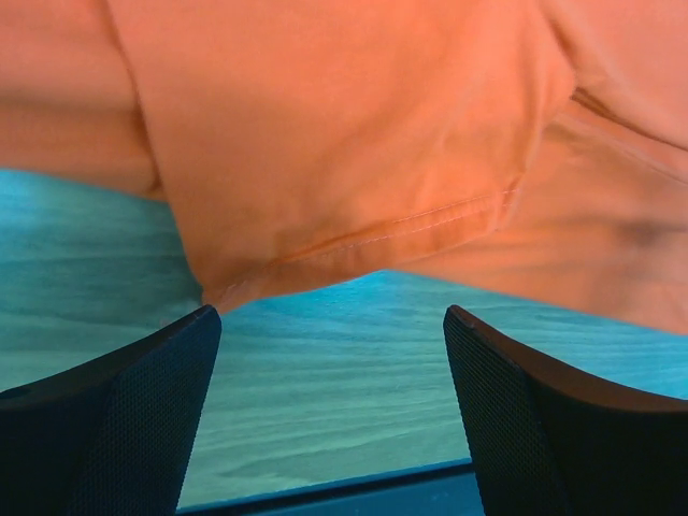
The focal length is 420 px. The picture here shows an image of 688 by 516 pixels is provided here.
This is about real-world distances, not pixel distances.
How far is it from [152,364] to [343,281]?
0.309 ft

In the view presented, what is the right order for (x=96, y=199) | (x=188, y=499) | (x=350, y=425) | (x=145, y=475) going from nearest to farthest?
1. (x=145, y=475)
2. (x=96, y=199)
3. (x=188, y=499)
4. (x=350, y=425)

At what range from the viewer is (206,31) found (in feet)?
0.420

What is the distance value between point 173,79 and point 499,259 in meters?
0.178

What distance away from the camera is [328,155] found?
15.6 cm

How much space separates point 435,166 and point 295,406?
13.0 centimetres

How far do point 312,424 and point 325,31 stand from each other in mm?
175

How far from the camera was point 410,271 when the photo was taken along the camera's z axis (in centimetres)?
20.2

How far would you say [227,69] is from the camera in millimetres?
133

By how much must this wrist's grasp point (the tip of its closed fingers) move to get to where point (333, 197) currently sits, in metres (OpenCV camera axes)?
(0.001, -0.044, 0.013)

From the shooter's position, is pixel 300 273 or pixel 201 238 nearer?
pixel 201 238

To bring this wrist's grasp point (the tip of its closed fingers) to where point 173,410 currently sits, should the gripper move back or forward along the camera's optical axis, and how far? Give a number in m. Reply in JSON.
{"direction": "back", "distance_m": 0.039}

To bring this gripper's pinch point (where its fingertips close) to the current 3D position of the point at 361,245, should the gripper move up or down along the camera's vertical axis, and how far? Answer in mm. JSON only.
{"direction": "up", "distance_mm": 26}

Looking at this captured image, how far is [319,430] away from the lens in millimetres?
216

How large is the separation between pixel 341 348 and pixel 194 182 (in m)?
0.104

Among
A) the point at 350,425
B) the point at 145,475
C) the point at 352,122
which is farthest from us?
the point at 350,425

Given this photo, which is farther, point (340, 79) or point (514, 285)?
point (514, 285)

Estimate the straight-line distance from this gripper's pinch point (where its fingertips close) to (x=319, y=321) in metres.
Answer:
0.043

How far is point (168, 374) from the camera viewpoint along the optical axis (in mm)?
107

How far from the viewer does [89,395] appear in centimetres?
7.6

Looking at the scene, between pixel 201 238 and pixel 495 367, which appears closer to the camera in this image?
pixel 495 367

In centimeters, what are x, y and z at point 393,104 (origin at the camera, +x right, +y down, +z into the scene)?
(1.8, -6.0, 15.9)

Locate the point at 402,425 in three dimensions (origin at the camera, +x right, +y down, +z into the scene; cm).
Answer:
(3.2, 9.4, 24.4)

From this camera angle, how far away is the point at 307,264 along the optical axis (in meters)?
0.170

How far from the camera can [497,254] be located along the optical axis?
226 millimetres

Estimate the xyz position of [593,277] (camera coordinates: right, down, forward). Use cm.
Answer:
(16.5, 1.0, 27.9)

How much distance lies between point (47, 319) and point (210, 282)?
5.4cm
